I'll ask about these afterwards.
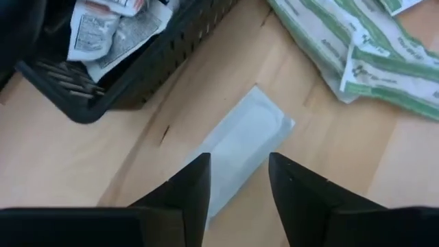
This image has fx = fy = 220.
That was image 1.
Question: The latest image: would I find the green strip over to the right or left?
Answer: right

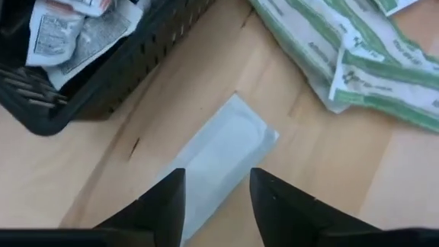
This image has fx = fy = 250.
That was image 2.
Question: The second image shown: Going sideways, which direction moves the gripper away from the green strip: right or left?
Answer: left

